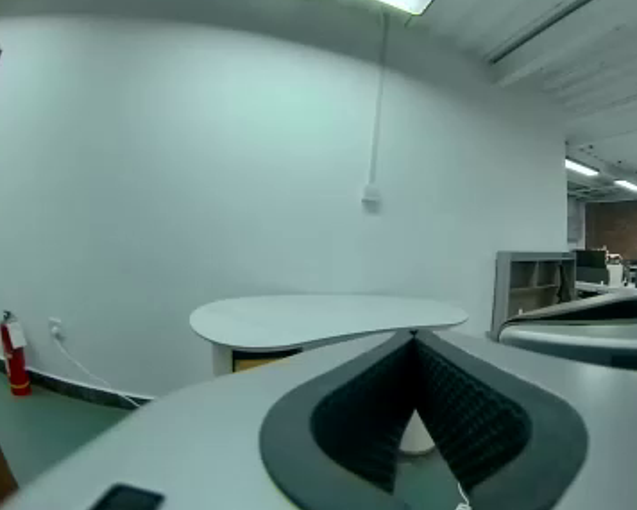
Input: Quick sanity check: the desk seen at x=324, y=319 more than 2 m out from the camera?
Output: No.
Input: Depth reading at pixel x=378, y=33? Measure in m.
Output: 1.4 m.
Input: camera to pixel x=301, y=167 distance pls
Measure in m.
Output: 1.4 m.
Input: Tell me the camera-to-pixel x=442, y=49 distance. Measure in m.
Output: 1.4 m.
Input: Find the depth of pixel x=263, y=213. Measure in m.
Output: 1.4 m.
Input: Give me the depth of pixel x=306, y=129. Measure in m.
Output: 1.4 m.
